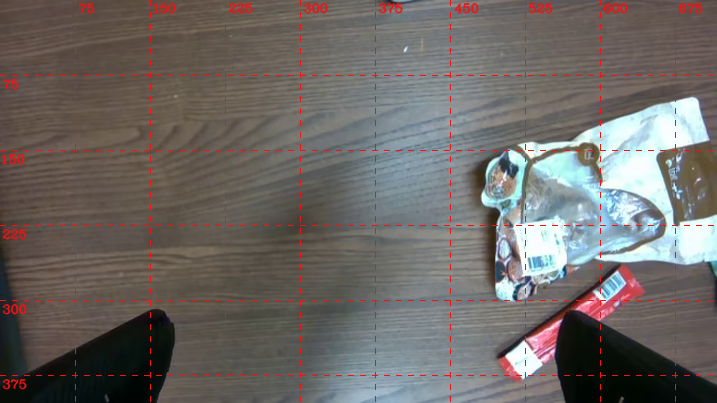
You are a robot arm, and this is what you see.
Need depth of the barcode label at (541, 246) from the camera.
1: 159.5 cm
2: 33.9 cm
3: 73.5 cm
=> 2
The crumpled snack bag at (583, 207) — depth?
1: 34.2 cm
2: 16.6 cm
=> 1
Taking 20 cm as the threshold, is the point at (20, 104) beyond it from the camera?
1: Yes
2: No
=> 1
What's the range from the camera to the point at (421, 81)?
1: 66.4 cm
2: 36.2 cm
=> 2
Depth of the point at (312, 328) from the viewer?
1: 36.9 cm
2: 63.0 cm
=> 1
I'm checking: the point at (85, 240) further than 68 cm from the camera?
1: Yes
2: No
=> 2
